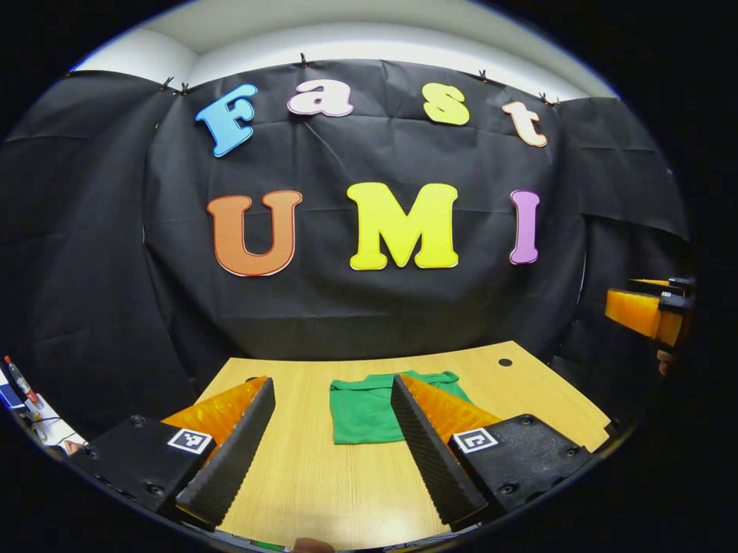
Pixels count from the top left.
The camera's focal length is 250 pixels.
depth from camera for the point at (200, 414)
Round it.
~7 centimetres.
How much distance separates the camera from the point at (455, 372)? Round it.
~74 centimetres.
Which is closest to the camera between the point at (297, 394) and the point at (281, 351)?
The point at (297, 394).
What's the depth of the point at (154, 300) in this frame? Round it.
~60 centimetres.
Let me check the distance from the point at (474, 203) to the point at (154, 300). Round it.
~117 centimetres.
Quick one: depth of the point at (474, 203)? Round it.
~76 centimetres.
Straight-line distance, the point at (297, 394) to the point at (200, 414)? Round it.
~66 centimetres.
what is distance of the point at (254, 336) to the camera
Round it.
~71 centimetres.
